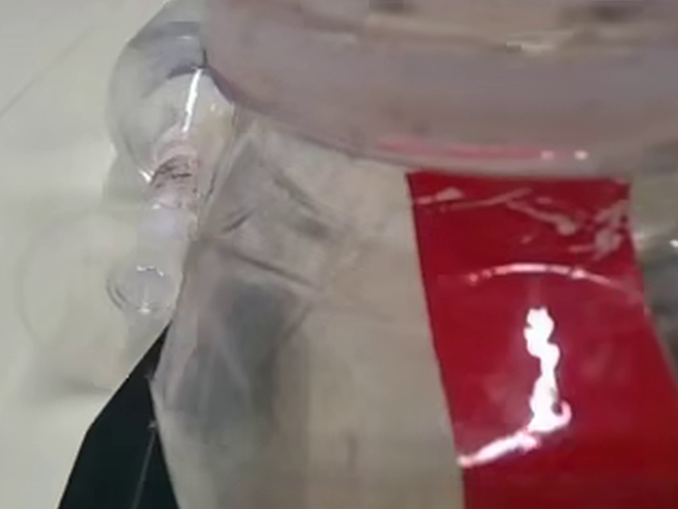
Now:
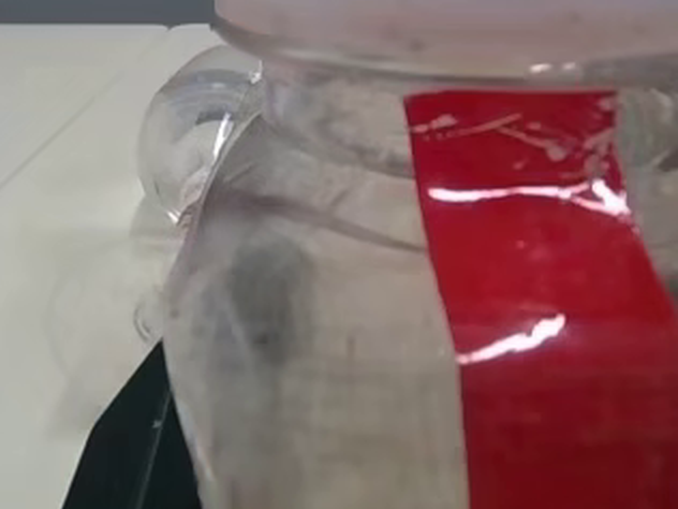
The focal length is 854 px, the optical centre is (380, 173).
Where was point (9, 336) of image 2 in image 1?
out of view
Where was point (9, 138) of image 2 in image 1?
out of view
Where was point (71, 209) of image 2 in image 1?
[41, 171]
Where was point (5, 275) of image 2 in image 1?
out of view
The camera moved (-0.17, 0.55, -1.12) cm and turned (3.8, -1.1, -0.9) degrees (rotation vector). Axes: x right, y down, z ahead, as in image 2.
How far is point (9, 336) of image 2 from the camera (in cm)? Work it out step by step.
Match in image 1: out of view, so can't triangulate
Estimated depth ≈ 31.0 cm
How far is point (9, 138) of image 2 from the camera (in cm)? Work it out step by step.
Match in image 1: out of view, so can't triangulate
Estimated depth ≈ 47.0 cm
